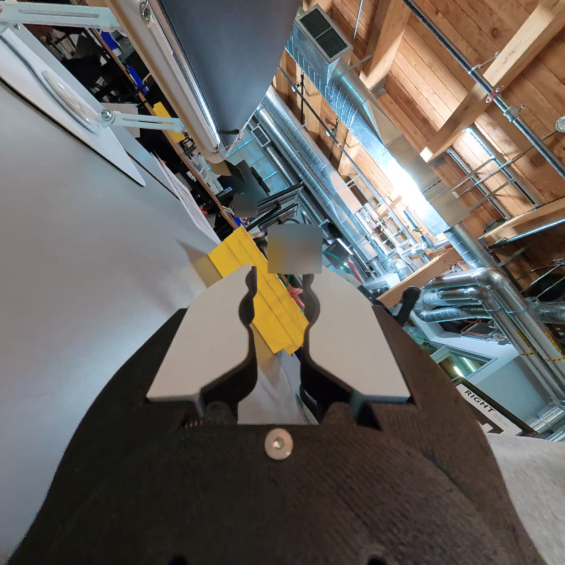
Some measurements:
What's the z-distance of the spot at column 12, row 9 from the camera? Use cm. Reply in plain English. Measured from the camera, the spot at column 12, row 9 is 24 cm away.
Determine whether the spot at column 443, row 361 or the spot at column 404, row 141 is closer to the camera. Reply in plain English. Comparing the spot at column 443, row 361 with the spot at column 404, row 141, the nearer to the camera is the spot at column 404, row 141.
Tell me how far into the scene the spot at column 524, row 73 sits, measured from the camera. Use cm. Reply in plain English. The camera sees the spot at column 524, row 73 at a depth of 199 cm.
